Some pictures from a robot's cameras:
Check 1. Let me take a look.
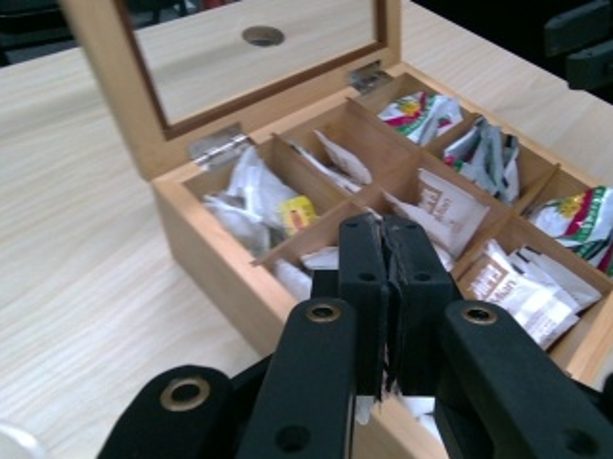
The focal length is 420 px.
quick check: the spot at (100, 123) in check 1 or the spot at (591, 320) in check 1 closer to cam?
the spot at (591, 320) in check 1
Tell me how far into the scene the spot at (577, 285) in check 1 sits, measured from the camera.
22.6 cm
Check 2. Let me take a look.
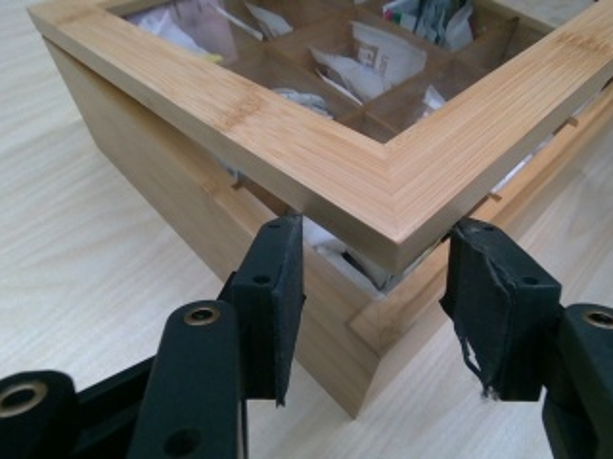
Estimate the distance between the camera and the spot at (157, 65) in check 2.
16.1 cm
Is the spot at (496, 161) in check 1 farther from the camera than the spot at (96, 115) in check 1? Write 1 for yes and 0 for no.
0
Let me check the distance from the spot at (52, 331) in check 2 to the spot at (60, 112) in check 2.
16.9 cm
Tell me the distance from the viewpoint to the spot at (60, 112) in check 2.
30.0 cm
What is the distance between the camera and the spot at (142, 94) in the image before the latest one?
21.8 cm
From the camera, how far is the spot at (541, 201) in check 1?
28.4 cm
